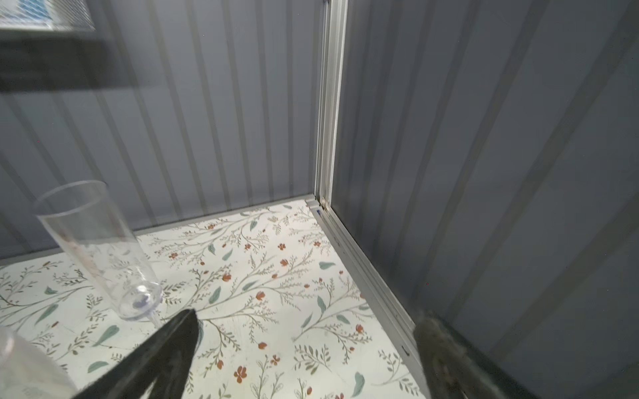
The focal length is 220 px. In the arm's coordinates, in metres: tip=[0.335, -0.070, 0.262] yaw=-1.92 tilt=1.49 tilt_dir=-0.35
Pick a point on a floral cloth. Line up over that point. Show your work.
Floral cloth: at (294, 338)
Where the gripper would land: below the picture
Gap right in the picture ≈ -0.010 m
Gap up in the picture ≈ 0.121 m
Picture right, in the arm's axes = (cos(yaw), sin(yaw)) = (cos(-1.92), sin(-1.92)) = (-0.342, -0.940)
Picture up, in the arm's axes = (-sin(yaw), cos(yaw)) = (0.940, -0.342)
Move = gap right × picture right + gap up × picture up = -0.010 × (-0.342, -0.940) + 0.121 × (0.940, -0.342) = (0.117, -0.032) m
Goal = tip + move = (0.335, -0.070) + (0.117, -0.032) = (0.452, -0.102) m
Distance to move = √(0.117² + (-0.032)²) = 0.121 m
Lined up to begin with (within 0.02 m)? 0.121 ≥ 0.02, so no
